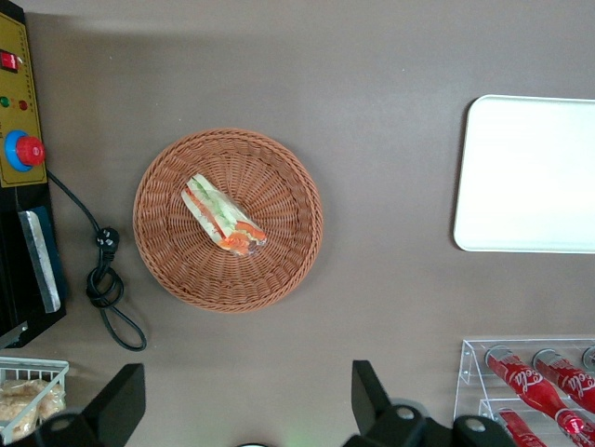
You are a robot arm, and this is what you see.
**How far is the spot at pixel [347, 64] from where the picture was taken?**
58.2 cm.

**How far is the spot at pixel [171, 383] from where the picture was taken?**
66.3 cm.

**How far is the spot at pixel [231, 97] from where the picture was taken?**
58.2 cm.

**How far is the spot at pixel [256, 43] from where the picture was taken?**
57.0 cm.

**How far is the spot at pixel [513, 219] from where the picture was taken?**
63.9 cm.

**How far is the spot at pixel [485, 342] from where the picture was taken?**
68.0 cm.

